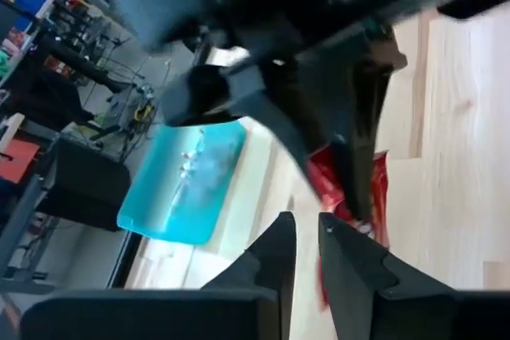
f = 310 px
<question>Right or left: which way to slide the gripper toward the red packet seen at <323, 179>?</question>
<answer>Right</answer>
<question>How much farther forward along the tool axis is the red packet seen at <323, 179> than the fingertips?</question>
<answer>About 3.4 cm</answer>
